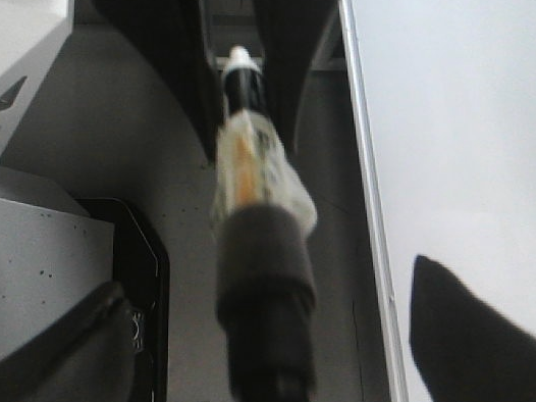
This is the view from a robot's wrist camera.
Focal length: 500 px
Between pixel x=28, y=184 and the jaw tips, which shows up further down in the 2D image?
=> The jaw tips.
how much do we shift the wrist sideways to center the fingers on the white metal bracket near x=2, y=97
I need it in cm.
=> 23.6 cm to the left.
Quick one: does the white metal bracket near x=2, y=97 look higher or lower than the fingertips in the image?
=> Higher.
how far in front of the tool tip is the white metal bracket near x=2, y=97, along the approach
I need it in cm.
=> 34.1 cm.
